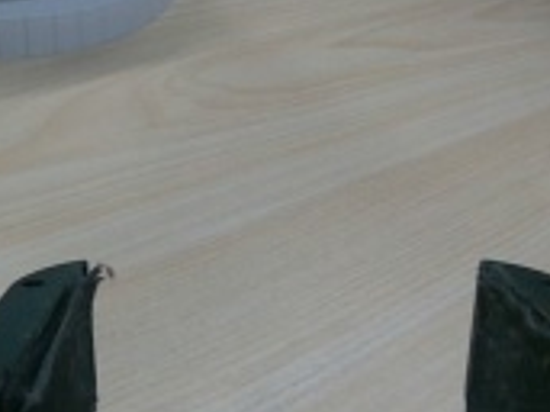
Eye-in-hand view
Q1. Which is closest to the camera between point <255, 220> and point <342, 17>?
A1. point <255, 220>

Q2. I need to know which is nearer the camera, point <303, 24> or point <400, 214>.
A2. point <400, 214>

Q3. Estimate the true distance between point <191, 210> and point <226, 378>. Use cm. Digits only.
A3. 5.9

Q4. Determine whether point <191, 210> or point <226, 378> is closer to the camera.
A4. point <226, 378>

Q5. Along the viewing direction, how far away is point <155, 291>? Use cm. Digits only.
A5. 17.7

